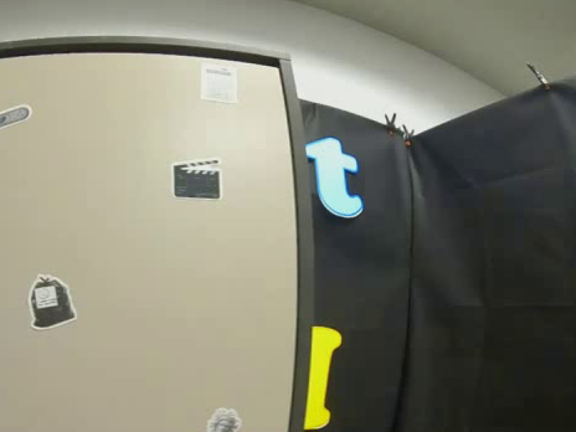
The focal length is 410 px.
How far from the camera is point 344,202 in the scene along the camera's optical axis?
3.722ft

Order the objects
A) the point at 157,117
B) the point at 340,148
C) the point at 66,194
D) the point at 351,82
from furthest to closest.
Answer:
the point at 351,82
the point at 340,148
the point at 157,117
the point at 66,194

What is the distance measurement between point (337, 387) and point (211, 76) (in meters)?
0.923

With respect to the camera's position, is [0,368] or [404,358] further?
[404,358]

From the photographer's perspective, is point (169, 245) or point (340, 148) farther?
point (340, 148)

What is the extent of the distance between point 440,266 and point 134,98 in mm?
950

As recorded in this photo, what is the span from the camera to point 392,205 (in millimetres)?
1214

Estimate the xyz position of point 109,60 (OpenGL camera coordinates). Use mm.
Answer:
(-167, 200, -369)

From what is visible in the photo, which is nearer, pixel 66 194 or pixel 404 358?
pixel 66 194

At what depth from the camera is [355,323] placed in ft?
3.452

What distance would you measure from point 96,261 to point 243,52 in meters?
0.314

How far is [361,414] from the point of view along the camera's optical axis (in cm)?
99.0

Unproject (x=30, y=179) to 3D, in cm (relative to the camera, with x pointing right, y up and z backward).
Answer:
(-22.0, 4.8, -29.8)

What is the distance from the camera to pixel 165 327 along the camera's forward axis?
0.306 m

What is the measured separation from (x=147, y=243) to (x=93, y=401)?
16.1 cm

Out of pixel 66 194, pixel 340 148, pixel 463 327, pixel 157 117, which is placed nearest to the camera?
pixel 66 194

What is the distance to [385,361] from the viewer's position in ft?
3.451

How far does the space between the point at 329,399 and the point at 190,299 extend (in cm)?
82.6

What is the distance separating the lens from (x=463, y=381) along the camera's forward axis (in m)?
0.859

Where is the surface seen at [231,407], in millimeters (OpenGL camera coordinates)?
(-41, -189, -308)

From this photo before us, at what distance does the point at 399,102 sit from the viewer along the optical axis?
153.6 centimetres

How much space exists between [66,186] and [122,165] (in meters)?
0.055

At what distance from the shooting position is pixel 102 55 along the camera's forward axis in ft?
1.209
